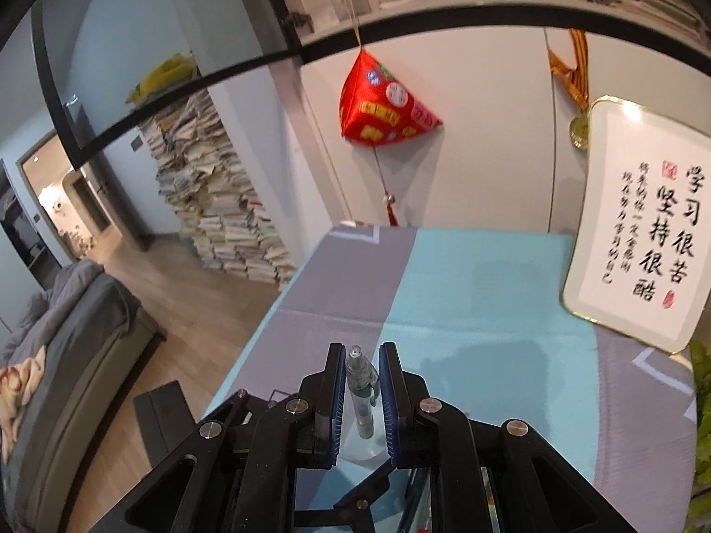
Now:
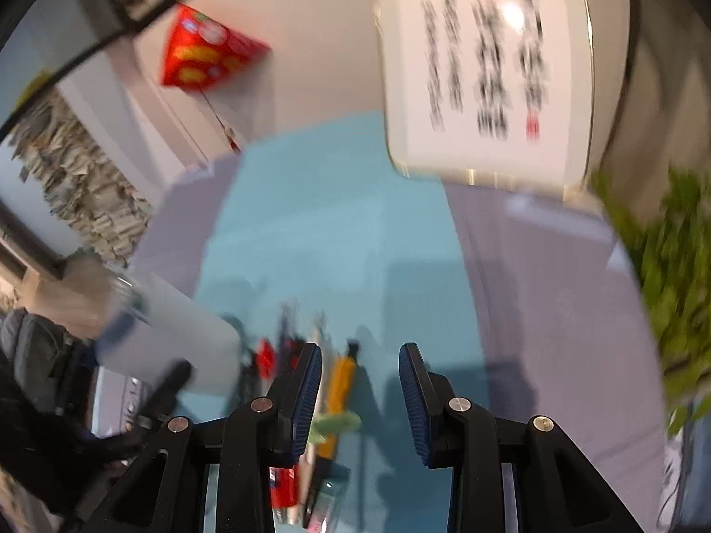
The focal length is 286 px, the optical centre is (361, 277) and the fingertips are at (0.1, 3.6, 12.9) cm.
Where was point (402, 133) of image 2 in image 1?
[579, 282]
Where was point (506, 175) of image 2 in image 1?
[640, 338]
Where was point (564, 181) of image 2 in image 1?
[674, 349]
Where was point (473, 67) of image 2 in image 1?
[645, 242]
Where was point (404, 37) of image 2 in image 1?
[603, 199]
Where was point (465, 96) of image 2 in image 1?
[632, 265]
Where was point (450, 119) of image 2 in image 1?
[616, 282]
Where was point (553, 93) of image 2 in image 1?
[689, 277]
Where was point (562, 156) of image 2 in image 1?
[678, 328]
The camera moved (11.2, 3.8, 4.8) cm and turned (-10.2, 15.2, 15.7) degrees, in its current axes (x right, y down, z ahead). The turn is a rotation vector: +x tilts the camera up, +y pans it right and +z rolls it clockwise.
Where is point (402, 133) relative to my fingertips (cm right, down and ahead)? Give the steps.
Same point in image 1: (579, 282)
Lens distortion: too large to triangulate
Depth ≈ 23.9 cm
Right of the camera ≈ 3.8 cm
Down from the camera ≈ -13.4 cm
Offset = (right, down, depth) - fingertips = (3.8, -13.4, 23.9) - (0.1, 3.6, 12.9) = (3.7, -17.0, 11.0) cm
If I closed now, would that point be between the fingertips? no
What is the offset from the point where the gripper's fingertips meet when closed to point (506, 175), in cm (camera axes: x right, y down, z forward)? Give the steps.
Same point in image 1: (640, 338)
Lens distortion: too large to triangulate
Depth ≈ 22.2 cm
Right of the camera ≈ 13.1 cm
Down from the camera ≈ -9.2 cm
Offset = (right, down, depth) - fingertips = (13.1, -9.2, 22.2) - (0.1, 3.6, 12.9) = (13.0, -12.8, 9.3) cm
If I closed now, would that point be between the fingertips? no
